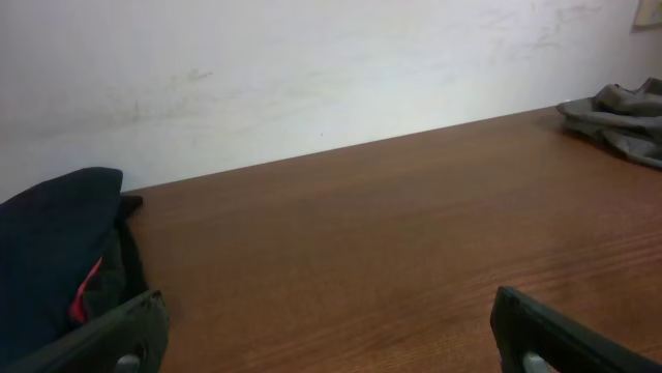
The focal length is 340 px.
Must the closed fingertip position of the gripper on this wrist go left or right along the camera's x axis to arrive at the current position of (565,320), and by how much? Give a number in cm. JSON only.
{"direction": "right", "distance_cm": 5.1}

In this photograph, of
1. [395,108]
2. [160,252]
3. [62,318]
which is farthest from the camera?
[395,108]

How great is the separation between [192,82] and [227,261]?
12.20 inches

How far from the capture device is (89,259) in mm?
340

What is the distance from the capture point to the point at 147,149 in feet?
1.851

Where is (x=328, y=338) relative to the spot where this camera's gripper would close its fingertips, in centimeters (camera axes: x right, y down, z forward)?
(-0.2, 9.5, 19.0)

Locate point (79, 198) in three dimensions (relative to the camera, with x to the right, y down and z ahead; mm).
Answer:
(-338, 15, 444)

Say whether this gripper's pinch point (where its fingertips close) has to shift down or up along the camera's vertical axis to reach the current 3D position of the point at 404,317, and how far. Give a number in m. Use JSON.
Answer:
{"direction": "down", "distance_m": 0.081}

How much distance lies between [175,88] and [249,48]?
0.442 ft

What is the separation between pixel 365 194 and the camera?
0.488m

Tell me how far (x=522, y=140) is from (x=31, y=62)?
78.0cm

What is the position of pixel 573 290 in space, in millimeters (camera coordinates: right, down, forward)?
(220, 94, 303)

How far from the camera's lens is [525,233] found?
0.378 meters

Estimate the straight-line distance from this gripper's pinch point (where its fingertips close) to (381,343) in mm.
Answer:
209

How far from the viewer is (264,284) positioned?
350 millimetres

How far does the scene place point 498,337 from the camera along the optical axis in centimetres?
9.3

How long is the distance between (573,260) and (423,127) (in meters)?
0.398

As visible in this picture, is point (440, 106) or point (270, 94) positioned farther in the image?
point (440, 106)

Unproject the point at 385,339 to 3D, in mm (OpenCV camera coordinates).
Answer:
(44, 127, 279)

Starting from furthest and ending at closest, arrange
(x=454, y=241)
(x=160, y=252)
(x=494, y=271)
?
(x=160, y=252) → (x=454, y=241) → (x=494, y=271)

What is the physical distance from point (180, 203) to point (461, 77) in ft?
1.822

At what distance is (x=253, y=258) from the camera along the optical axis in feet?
1.267

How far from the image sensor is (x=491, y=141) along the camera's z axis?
0.604 metres

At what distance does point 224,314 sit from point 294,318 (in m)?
0.068

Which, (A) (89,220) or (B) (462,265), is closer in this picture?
(B) (462,265)

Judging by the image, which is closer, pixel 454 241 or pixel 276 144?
pixel 454 241

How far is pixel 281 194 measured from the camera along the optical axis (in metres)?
0.511
